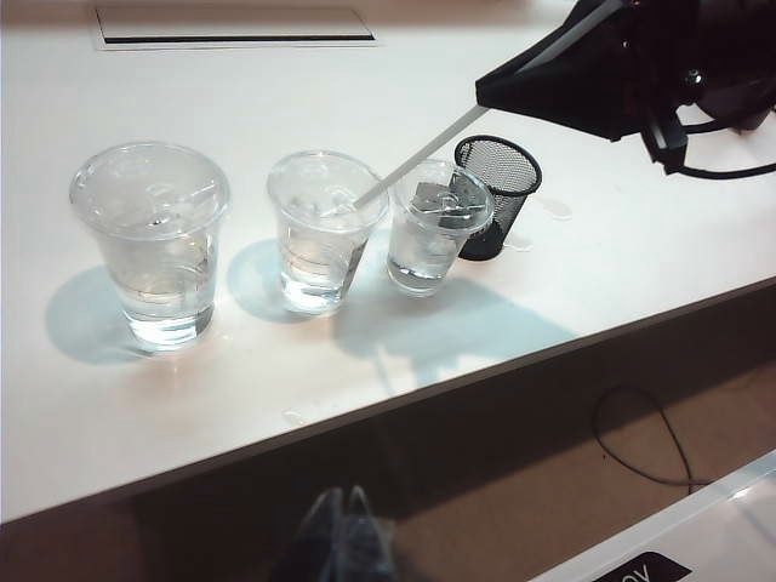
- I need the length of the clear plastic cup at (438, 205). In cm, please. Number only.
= 12.5
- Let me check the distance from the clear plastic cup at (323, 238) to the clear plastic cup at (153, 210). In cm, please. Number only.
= 12.1
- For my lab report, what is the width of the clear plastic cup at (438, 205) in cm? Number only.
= 7.8
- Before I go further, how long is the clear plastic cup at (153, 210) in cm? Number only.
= 14.7
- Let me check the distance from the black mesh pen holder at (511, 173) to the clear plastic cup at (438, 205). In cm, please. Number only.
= 14.0
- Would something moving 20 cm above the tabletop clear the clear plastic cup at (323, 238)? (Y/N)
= Y.
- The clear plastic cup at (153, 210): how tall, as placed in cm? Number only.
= 14.8
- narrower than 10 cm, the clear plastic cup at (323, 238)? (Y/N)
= Y.
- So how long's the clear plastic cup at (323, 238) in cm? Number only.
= 13.4
